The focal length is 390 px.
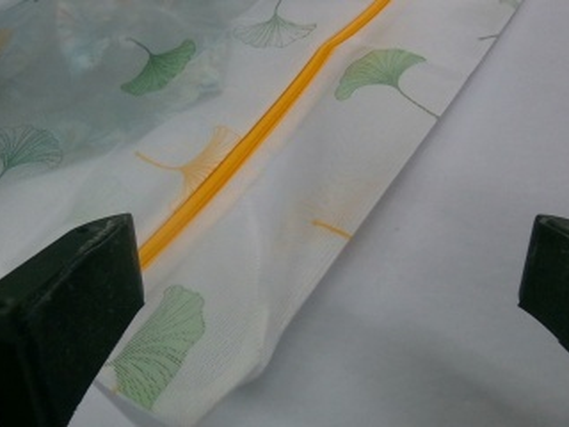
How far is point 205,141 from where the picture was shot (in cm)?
21.7

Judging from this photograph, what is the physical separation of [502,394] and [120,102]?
253 mm

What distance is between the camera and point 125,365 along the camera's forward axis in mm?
149

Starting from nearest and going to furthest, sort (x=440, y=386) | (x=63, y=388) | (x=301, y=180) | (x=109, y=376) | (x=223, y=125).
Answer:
(x=63, y=388), (x=440, y=386), (x=109, y=376), (x=301, y=180), (x=223, y=125)

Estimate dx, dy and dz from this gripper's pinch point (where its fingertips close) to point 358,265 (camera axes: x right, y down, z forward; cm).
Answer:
(1.3, 1.4, 4.0)

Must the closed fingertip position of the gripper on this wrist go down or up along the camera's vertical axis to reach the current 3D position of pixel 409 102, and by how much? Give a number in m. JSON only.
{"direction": "up", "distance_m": 0.064}

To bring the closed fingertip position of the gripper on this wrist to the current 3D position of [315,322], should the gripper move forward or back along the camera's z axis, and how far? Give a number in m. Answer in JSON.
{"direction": "forward", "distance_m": 0.031}

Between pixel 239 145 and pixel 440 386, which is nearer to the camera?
pixel 440 386

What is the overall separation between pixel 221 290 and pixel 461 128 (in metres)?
0.134

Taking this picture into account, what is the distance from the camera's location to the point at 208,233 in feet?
0.585

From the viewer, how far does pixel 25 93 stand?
27.4cm

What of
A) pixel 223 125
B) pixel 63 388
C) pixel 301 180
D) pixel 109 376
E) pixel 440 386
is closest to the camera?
pixel 63 388

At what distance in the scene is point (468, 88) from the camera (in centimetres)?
19.7

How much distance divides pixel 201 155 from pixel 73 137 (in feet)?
0.300

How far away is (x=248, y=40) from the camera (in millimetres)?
260

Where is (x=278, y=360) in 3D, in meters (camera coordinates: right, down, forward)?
(-0.002, 0.052, 0.139)

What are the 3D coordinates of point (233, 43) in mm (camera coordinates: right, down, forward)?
(-33, -113, 260)

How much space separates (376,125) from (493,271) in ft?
0.297

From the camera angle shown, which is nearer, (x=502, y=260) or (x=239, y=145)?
(x=502, y=260)

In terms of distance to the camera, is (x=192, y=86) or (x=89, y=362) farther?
(x=192, y=86)

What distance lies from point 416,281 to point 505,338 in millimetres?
34

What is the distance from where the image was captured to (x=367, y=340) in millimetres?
134

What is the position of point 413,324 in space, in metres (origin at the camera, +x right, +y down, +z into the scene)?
(0.045, 0.039, 0.133)

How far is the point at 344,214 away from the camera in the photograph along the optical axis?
6.55 inches

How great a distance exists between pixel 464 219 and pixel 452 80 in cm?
8.9

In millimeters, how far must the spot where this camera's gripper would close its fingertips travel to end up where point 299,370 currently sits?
55

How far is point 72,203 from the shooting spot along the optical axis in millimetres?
217
